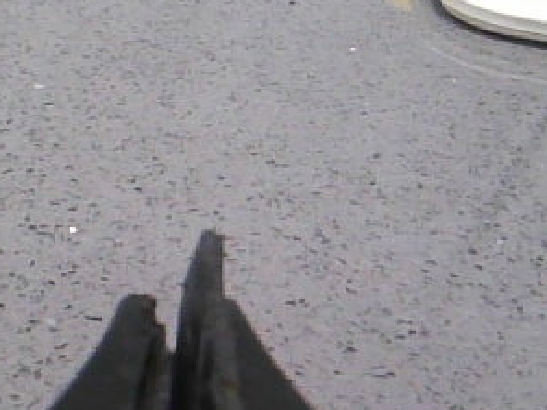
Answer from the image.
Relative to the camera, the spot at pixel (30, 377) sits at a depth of 19.5 cm.
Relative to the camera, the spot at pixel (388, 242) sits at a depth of 27.1 cm.
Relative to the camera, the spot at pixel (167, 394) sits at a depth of 11.1 cm.
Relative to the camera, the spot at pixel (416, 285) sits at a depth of 25.6 cm.
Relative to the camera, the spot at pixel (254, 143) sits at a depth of 30.7 cm.
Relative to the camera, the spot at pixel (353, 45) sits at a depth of 40.2 cm.
